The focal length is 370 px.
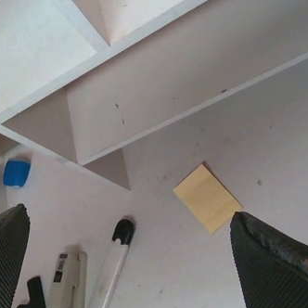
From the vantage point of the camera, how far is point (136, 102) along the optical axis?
0.414m

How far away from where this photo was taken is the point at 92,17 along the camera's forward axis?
0.266m

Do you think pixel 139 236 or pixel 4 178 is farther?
pixel 4 178

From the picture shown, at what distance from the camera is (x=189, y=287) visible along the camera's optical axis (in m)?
0.440

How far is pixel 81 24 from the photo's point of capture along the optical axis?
0.255 m

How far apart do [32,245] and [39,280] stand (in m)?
0.060

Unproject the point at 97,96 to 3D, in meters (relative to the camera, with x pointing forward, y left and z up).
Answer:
(0.444, 0.068, 0.069)

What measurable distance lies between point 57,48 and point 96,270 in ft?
1.056

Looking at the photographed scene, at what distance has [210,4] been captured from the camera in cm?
41.2

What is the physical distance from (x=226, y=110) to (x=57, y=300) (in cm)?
33.5

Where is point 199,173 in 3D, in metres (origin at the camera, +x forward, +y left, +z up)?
(0.476, -0.059, -0.026)

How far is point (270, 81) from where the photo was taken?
48.5 cm

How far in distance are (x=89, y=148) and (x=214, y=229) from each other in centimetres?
18.1

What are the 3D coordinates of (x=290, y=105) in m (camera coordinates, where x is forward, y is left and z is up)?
(0.463, -0.166, 0.059)

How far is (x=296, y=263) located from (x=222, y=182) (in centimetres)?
37.6

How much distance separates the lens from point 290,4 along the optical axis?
36.8 centimetres

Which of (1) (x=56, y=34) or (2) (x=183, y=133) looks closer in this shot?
(1) (x=56, y=34)

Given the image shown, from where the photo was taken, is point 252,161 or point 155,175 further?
point 155,175

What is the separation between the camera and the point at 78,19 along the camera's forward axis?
0.823ft

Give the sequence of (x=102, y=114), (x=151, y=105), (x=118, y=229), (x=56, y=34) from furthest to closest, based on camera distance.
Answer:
(x=118, y=229)
(x=102, y=114)
(x=151, y=105)
(x=56, y=34)

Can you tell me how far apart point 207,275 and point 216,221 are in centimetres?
6.6

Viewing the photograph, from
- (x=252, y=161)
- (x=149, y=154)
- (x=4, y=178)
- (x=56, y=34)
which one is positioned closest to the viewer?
(x=56, y=34)

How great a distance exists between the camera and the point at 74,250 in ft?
1.748
